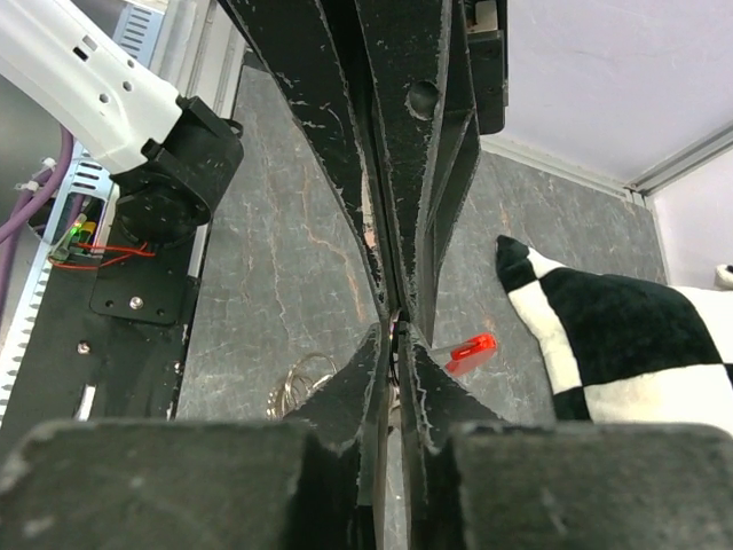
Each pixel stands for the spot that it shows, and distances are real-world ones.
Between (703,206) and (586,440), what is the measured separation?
92.9 centimetres

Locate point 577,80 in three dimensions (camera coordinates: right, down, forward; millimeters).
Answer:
(300, -275, 680)

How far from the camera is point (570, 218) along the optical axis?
0.730 m

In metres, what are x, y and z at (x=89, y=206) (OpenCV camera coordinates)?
(-0.247, -0.061, 0.460)

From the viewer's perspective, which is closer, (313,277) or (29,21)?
(29,21)

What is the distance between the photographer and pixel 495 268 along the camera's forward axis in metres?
0.632

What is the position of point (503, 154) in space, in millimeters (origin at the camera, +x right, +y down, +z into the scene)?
(204, -179, 720)

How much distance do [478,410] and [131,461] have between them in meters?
0.060

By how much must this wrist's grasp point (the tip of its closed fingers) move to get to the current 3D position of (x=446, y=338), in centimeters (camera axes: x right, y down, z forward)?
(8.4, 5.6, 41.5)

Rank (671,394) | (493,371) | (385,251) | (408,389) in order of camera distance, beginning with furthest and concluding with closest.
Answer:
(493,371), (671,394), (385,251), (408,389)

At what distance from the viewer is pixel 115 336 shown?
0.428 metres

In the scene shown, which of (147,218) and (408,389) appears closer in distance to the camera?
(408,389)

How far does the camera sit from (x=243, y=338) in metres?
0.474

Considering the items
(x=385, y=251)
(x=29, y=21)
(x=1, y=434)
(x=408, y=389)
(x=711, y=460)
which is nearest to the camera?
(x=711, y=460)

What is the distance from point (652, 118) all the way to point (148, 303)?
0.747 metres

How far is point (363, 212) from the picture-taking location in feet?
0.453

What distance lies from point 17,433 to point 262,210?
282 mm

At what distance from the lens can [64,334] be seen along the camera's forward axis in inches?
16.30

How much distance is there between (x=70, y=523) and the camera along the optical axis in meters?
0.031

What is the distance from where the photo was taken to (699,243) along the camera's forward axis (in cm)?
77.2

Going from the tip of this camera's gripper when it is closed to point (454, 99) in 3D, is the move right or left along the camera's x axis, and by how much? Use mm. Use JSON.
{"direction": "right", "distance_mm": 19}

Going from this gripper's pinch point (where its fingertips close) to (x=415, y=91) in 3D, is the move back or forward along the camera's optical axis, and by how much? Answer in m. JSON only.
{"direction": "back", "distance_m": 0.031}

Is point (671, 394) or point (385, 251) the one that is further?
point (671, 394)

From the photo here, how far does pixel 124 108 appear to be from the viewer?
331 mm

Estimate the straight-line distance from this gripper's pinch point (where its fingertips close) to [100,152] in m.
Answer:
0.287

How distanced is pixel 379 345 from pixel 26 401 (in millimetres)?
381

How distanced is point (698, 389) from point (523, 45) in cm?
46.4
